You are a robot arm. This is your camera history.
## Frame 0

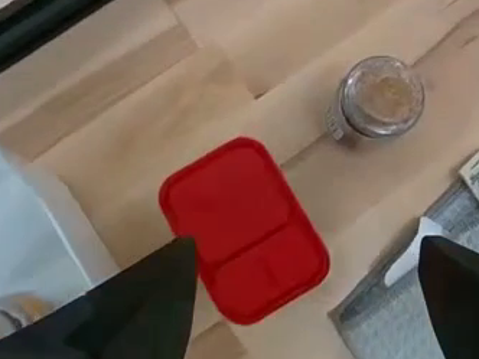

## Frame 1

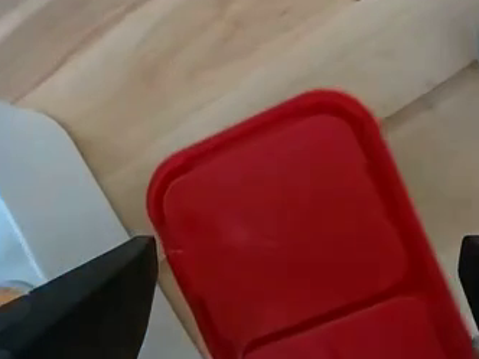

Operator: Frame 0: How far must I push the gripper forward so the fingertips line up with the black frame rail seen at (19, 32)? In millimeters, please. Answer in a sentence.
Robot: The black frame rail seen at (19, 32) lies ahead of the gripper tips, along the gripper axis, by 165 millimetres.
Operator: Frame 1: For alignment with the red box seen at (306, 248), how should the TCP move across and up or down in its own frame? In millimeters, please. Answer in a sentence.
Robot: The horizontal and vertical correction to target the red box seen at (306, 248) is 3 millimetres left and 13 millimetres up.
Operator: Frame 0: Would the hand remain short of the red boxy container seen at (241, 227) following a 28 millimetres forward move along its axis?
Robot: Yes
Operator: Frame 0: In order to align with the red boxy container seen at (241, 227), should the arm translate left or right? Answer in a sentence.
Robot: Relative to my fingers, the red boxy container seen at (241, 227) is on my left.
